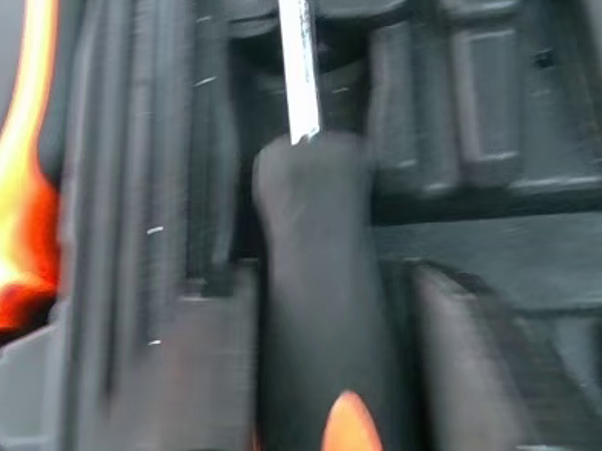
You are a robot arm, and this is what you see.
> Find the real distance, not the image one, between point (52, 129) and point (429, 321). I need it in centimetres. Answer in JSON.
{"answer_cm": 7.3}
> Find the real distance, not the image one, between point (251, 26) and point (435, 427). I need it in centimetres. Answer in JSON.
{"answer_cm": 7.6}
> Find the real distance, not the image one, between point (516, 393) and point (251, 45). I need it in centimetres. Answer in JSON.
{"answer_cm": 7.7}
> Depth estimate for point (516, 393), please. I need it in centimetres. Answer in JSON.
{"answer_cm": 6.4}
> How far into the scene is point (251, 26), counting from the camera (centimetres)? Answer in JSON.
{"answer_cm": 11.2}
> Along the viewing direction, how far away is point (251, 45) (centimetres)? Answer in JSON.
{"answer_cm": 11.3}
